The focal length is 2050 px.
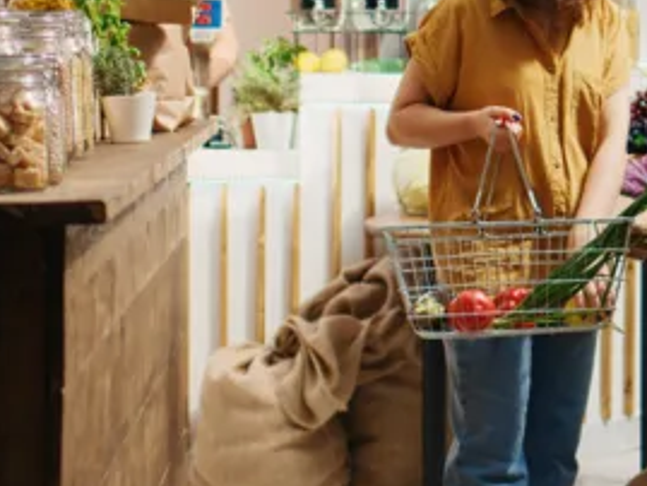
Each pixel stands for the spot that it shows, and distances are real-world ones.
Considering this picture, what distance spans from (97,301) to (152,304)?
84cm

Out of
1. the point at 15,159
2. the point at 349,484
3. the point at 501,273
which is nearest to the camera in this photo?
the point at 15,159

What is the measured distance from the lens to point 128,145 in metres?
3.78

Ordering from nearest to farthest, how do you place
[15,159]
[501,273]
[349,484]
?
1. [15,159]
2. [501,273]
3. [349,484]

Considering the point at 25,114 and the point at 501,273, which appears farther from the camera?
the point at 501,273

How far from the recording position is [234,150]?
587cm

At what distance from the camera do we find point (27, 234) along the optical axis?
2.70m

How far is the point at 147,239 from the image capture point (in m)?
3.68

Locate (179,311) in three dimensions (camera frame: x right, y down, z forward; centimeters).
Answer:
(-32, 15, 451)

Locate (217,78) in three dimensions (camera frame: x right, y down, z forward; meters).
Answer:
(-0.30, -0.47, 5.84)

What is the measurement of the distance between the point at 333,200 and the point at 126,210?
2.53m

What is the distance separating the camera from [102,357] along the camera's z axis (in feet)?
10.1

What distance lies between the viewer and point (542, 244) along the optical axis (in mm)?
3612

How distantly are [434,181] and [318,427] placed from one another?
156 cm

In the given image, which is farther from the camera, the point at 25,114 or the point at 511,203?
the point at 511,203

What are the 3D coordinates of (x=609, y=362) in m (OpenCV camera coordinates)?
(0.84, 0.35, 6.03)

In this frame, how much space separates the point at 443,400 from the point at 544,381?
4.29 feet

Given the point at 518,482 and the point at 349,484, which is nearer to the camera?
the point at 518,482

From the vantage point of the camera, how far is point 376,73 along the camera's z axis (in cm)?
595

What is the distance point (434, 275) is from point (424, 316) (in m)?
0.41

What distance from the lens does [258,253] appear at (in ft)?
19.2

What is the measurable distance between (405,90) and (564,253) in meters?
0.55

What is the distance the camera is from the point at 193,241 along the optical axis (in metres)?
5.83
